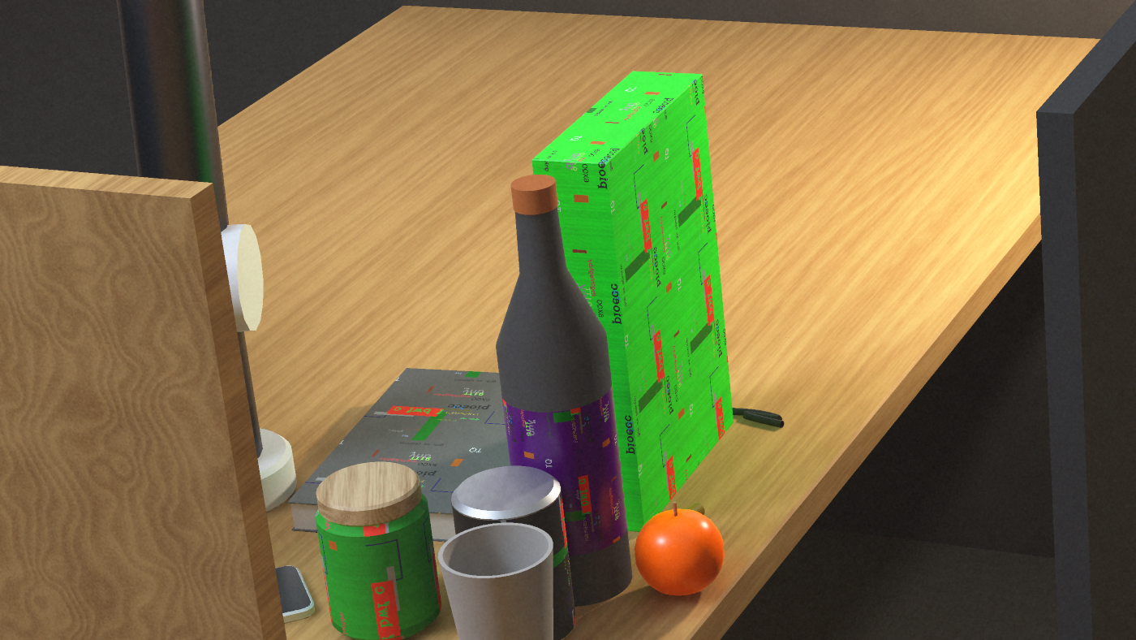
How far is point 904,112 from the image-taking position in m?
2.872

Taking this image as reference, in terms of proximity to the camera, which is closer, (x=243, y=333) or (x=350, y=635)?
(x=350, y=635)

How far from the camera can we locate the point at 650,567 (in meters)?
2.005

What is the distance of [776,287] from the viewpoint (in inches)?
98.66

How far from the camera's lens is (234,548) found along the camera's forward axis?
4.738 feet

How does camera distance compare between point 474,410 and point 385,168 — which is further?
point 385,168

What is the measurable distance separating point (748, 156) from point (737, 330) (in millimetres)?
409

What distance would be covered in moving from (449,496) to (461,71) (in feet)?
3.471

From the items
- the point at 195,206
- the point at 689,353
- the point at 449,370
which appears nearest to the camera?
the point at 195,206

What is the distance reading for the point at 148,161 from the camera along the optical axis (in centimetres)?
212.8

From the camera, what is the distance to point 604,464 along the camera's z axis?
200.0 cm

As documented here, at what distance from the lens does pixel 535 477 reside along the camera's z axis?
1973 millimetres

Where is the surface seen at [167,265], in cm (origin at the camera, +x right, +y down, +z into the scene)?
(-19.0, -2.6, 138.9)

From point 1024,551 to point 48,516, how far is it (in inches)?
77.86

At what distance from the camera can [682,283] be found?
2152 millimetres

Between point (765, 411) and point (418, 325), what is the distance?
376mm

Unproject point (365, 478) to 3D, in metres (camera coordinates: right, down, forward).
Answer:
(-0.139, 0.109, 2.007)
